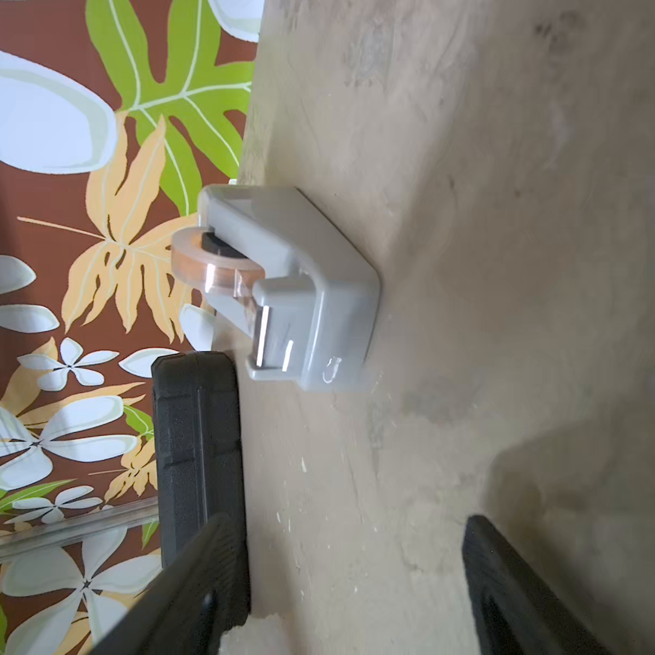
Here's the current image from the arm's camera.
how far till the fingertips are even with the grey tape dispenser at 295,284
I'd say 6.2 cm.
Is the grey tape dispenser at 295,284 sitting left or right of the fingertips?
Should be left.
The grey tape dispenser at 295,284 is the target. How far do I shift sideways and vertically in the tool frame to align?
You'd move 1.9 cm to the left and 4.1 cm up.
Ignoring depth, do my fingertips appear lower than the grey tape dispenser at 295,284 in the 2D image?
Yes.
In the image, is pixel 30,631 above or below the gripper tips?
Pixel 30,631 appears below the gripper tips in the image.
